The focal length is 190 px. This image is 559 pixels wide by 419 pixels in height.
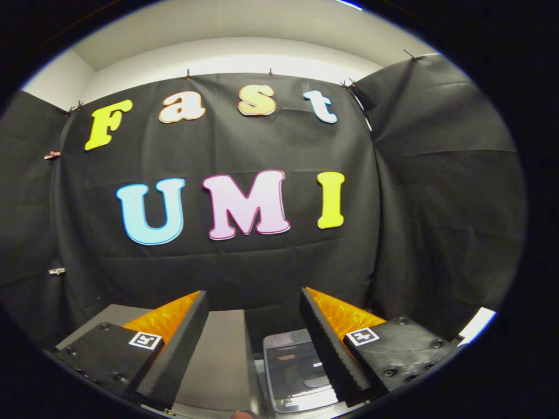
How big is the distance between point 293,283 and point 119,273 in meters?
0.853

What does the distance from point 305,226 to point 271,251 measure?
0.203 meters

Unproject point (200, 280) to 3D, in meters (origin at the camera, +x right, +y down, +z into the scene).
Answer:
(-0.345, 0.364, 0.739)

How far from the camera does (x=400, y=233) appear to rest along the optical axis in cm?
87.2

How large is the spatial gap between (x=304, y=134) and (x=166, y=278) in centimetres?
104.0

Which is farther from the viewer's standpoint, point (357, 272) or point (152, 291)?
point (357, 272)

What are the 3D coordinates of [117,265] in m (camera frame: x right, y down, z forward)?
(-0.739, 0.295, 0.607)

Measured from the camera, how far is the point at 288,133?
0.884m

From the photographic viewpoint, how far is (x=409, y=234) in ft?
2.678

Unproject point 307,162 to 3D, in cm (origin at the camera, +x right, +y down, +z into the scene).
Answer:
(14.1, -26.4, 89.9)

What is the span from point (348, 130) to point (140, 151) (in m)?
1.112

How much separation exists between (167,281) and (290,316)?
2.091ft

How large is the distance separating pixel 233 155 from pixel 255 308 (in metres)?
0.830

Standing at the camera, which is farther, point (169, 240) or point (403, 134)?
point (403, 134)

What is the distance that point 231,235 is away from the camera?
791 millimetres

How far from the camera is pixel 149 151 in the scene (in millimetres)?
670

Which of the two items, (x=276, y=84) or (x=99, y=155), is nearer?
(x=99, y=155)

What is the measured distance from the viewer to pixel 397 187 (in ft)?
2.944

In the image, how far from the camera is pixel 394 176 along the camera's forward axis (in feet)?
2.989

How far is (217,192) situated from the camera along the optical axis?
0.779 metres

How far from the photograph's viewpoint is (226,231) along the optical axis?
0.787 metres
